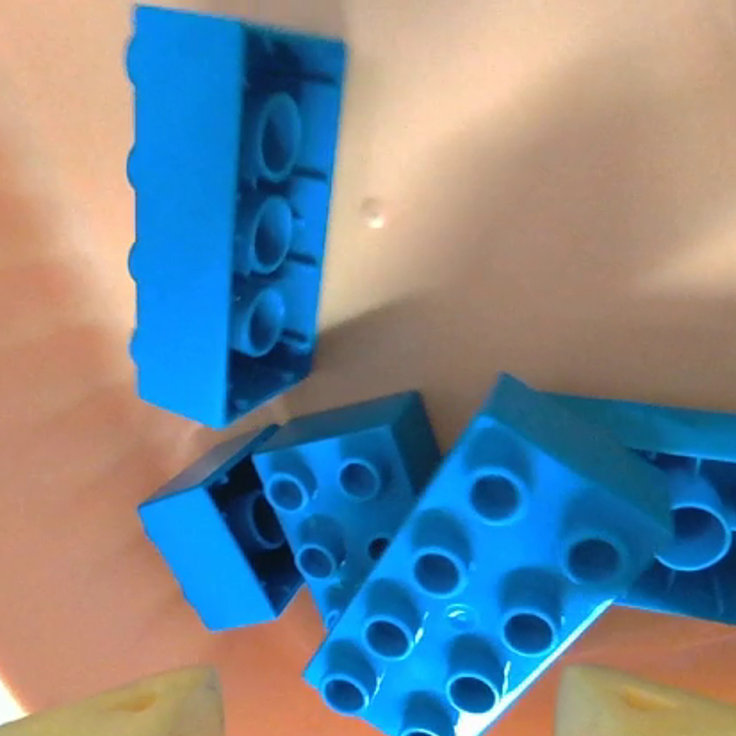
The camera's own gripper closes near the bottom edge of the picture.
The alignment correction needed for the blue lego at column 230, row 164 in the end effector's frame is 2.3 centimetres to the left and 6.4 centimetres up.
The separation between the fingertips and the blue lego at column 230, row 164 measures 7.9 centimetres.
